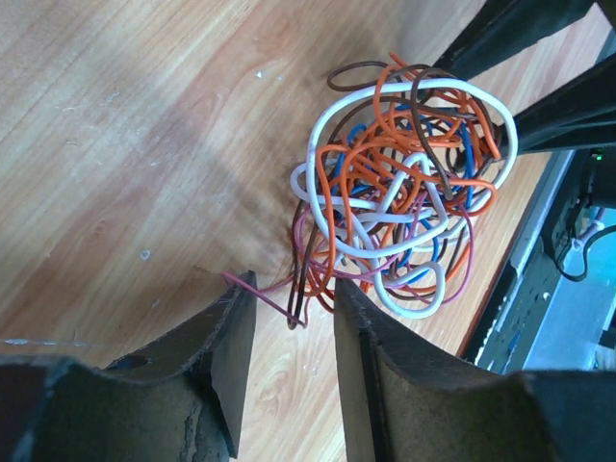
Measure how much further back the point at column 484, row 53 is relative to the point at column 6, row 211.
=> 6.9 cm
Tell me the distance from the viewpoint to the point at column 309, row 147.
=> 13.8 cm
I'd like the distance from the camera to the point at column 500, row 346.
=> 36.9 cm
